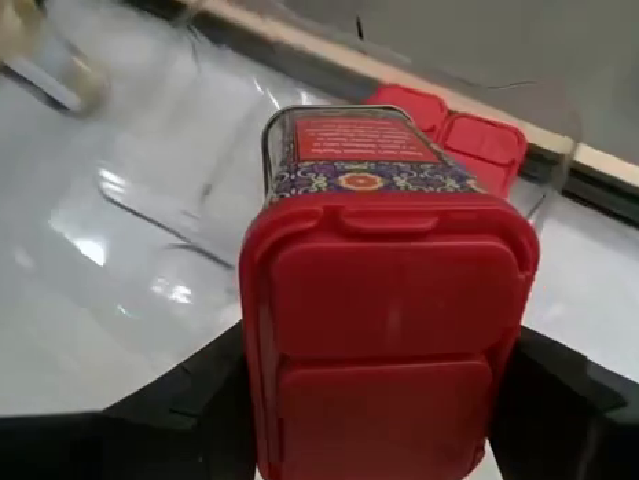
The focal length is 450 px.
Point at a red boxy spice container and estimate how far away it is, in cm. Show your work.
Location: (390, 323)
Endpoints: (241, 299), (525, 299)
Size in the image = 525 - 241 = 284 px
True size ~ 4.6 cm
Distance from the camera = focal length * true size / size in the image = 450 * 4.6 / 284 = 7.3 cm
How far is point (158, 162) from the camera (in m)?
0.400
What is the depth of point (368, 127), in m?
0.113
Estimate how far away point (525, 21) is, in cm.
132.6
